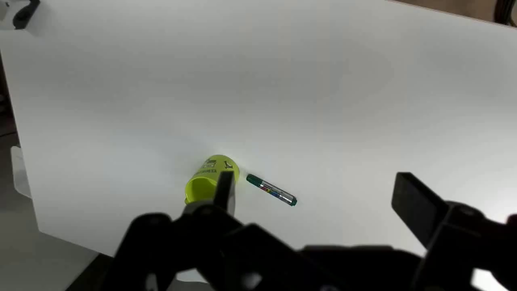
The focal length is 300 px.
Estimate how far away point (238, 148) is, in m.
0.626
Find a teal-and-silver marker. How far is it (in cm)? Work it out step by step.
Pixel: (272, 189)
Edges: (247, 175), (296, 203)
Apparent size = sqrt((296 - 247)^2 + (203 - 175)^2) = 56 px
Real size: about 12.2 cm
Distance from the camera = focal length * real size / apparent size = 300 * 12.2 / 56 = 65.4 cm
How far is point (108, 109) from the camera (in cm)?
65.9
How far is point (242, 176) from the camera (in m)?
0.654
